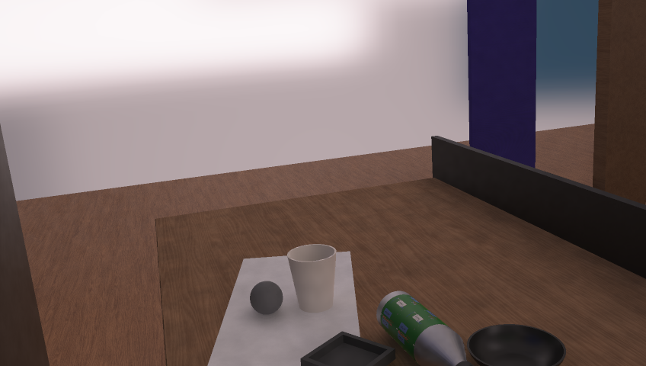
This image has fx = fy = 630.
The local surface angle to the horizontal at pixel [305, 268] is 82°.
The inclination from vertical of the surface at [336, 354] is 90°.
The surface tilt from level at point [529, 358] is 1°.
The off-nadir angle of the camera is 76°.
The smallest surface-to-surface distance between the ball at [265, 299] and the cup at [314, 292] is 2.3 cm.
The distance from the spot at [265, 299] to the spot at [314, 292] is 8.2 cm.
